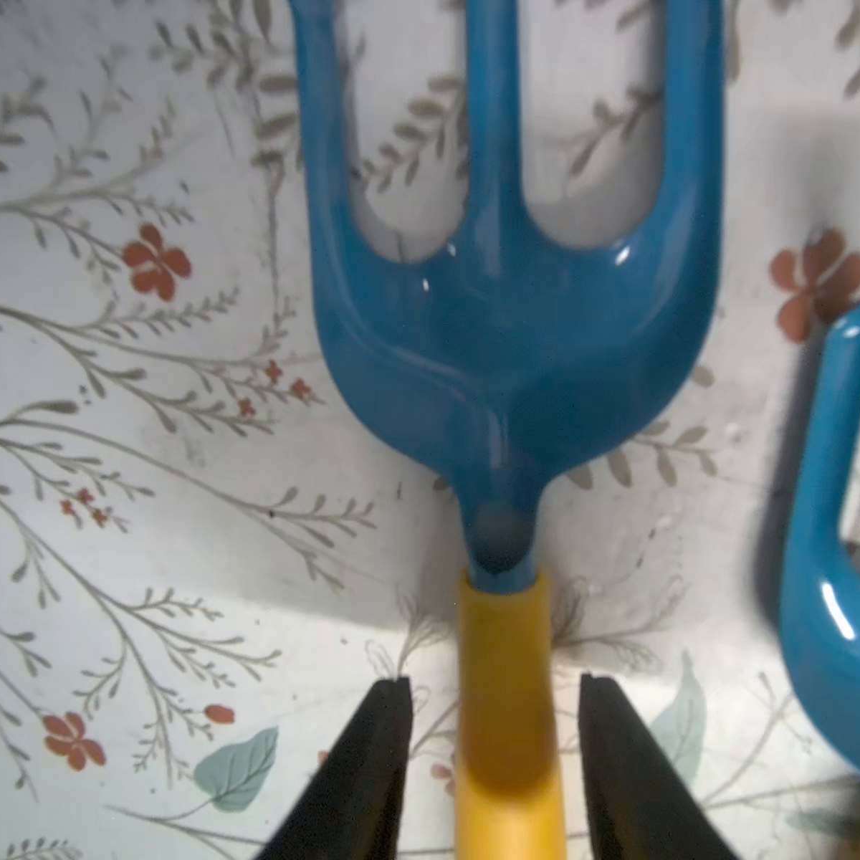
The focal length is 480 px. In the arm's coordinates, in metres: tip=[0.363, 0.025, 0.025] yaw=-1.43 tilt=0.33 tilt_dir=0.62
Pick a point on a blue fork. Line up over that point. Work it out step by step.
Blue fork: at (509, 334)
Where the gripper would land: (488, 702)
Gap right in the image ~ 0.003 m
Gap up in the image ~ 0.066 m
Image right, in the arm's axes = (cos(yaw), sin(yaw)) = (cos(-1.43), sin(-1.43)) = (0.140, -0.990)
Image up, in the arm's axes = (-sin(yaw), cos(yaw)) = (0.990, 0.140)
Move = gap right * image right + gap up * image up = 0.003 * (0.140, -0.990) + 0.066 * (0.990, 0.140) = (0.066, 0.006) m
New position = tip + move = (0.363, 0.025) + (0.066, 0.006) = (0.429, 0.031) m
Distance to move = sqrt(0.066**2 + 0.006**2) = 0.066 m
Lined up already (within 0.02 m)? 0.066 >= 0.02, so no
